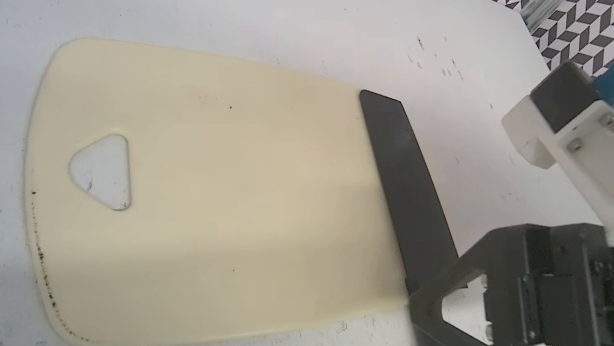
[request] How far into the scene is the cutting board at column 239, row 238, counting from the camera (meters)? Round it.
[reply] 0.26 m.
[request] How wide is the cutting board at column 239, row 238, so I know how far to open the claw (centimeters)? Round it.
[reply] 25 cm.
